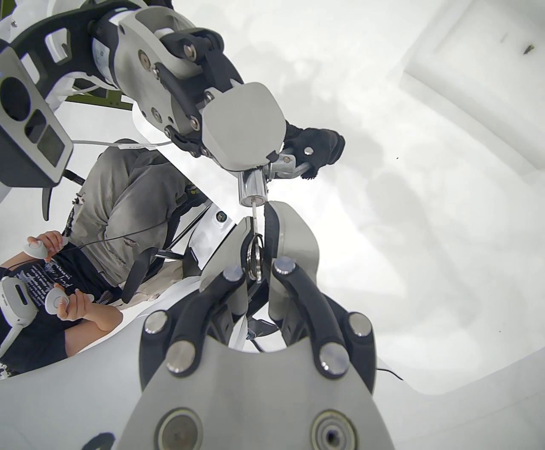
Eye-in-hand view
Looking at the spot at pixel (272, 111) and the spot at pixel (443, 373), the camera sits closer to the spot at pixel (272, 111).
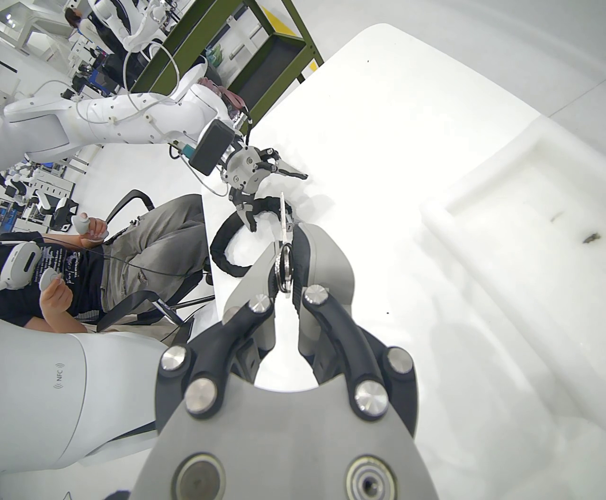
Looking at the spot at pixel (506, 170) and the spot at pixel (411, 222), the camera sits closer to the spot at pixel (506, 170).
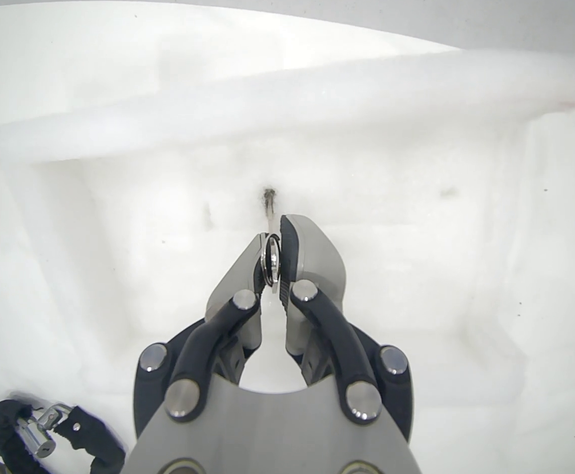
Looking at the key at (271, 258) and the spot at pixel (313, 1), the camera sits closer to the key at (271, 258).
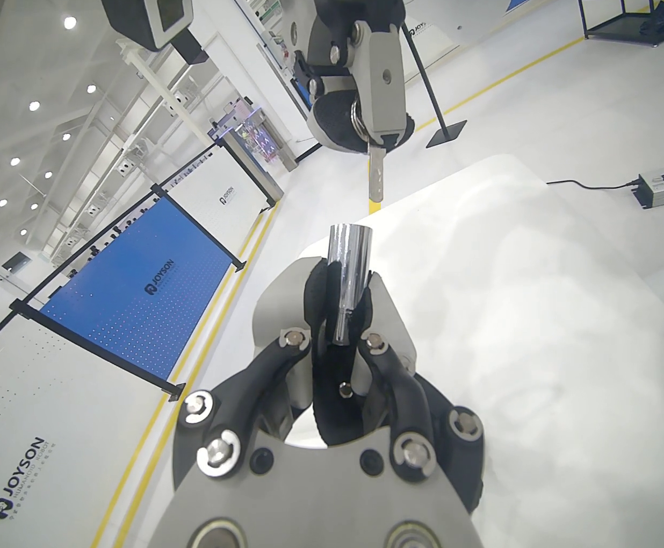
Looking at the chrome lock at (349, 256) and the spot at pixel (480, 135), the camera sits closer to the chrome lock at (349, 256).
